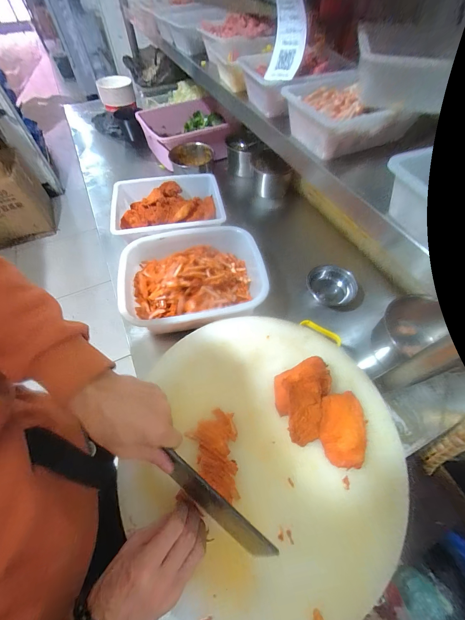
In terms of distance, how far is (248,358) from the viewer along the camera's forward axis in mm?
438

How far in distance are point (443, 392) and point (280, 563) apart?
0.478 metres

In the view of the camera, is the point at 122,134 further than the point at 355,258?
Yes

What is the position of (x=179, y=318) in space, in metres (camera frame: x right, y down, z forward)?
(-0.110, 0.019, 0.505)

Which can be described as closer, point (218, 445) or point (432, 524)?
point (218, 445)

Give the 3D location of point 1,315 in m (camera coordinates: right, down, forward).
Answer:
(-0.232, 0.006, 0.245)

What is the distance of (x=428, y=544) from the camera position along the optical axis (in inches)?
21.23

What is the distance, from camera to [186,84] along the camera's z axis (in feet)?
3.702

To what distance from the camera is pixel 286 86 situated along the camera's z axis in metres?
0.403

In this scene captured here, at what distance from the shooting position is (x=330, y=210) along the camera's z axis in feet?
2.644

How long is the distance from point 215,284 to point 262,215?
449 mm

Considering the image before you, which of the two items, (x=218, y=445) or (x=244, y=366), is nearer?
(x=218, y=445)

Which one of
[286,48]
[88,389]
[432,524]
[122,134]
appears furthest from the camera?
[122,134]

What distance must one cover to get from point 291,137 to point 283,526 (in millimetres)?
611

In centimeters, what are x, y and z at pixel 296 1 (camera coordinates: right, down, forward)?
(9.7, -46.7, 37.0)

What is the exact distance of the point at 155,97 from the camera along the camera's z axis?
1216 mm

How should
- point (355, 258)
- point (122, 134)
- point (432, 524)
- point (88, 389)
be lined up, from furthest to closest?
point (122, 134), point (355, 258), point (432, 524), point (88, 389)

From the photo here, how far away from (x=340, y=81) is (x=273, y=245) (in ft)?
2.188

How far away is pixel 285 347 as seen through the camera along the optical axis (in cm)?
45.0

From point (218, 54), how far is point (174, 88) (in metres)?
0.729

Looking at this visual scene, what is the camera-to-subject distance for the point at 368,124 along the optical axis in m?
0.351

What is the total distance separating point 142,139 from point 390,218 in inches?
46.06

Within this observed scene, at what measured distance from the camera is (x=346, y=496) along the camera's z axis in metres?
0.331
